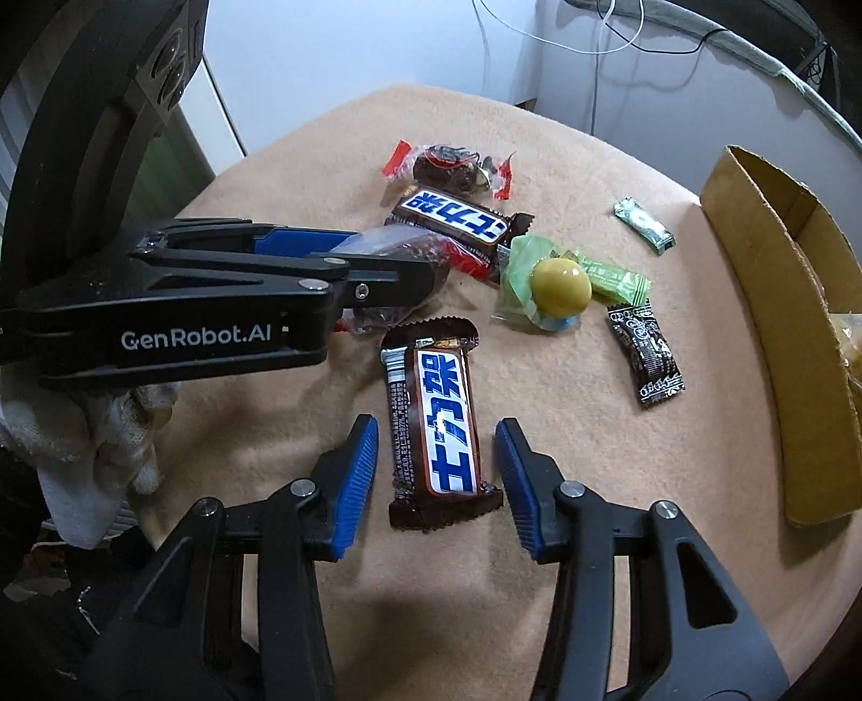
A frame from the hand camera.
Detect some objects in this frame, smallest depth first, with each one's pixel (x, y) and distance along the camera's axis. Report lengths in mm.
1. brown candy bar: [438, 482]; 102 mm
2. yellow round candy: [561, 288]; 135 mm
3. green wrapped candy: [527, 251]; 138 mm
4. green wrapped candy: [617, 283]; 150 mm
5. brown candy bar: [480, 229]; 156 mm
6. green wrapped candy: [652, 230]; 171 mm

